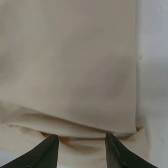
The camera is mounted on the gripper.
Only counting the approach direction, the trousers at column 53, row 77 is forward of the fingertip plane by 8.7 cm.
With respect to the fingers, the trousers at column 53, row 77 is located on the left.
